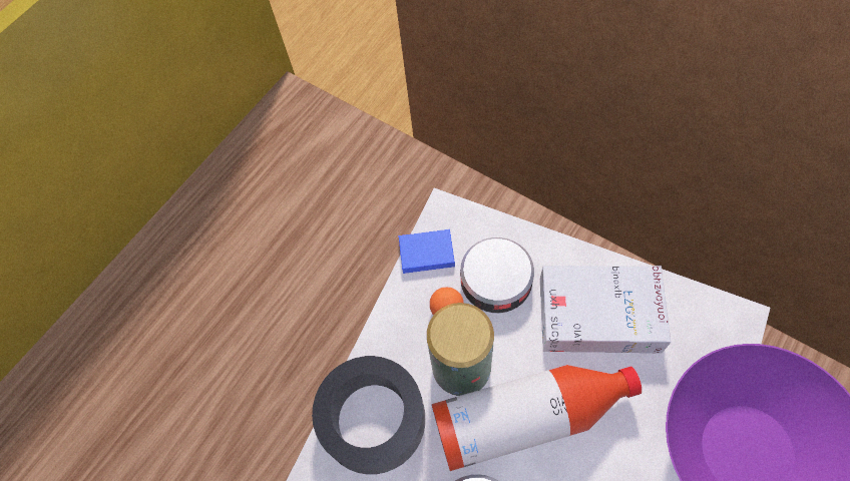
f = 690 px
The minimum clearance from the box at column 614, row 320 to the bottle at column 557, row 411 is 2.6 centimetres.
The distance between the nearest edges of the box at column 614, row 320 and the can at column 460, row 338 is 6.1 centimetres.
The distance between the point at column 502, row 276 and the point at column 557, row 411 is 17.0 centimetres.
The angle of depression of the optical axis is 64 deg.
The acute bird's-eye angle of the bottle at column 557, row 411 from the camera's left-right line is 15 deg.
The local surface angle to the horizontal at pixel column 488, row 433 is 26 deg.
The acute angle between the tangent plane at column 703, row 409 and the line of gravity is 46 deg.
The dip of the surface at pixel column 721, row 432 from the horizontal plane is 0 deg.
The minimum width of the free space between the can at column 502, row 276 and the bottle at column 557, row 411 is 8.6 centimetres.
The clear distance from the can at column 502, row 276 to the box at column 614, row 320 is 0.9 centimetres.
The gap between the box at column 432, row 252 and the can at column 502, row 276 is 1.0 centimetres.
